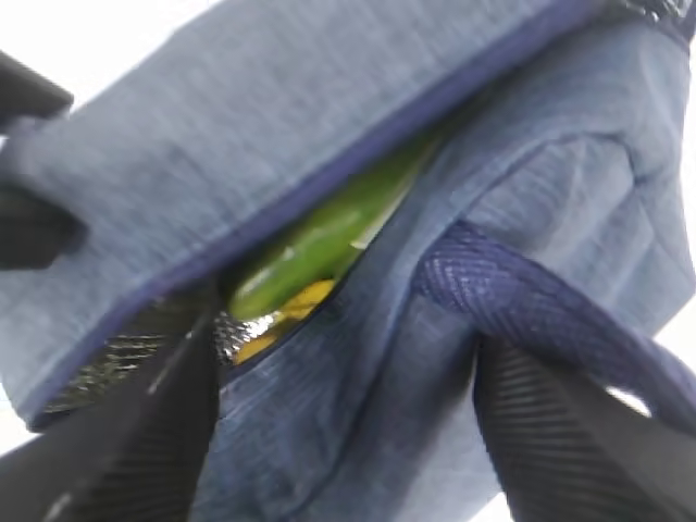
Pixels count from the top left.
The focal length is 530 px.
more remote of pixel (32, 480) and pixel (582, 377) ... pixel (582, 377)
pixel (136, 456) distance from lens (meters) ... 0.08
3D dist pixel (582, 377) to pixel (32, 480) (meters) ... 0.08
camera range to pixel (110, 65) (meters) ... 0.40
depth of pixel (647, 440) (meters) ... 0.07
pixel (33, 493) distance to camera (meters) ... 0.06
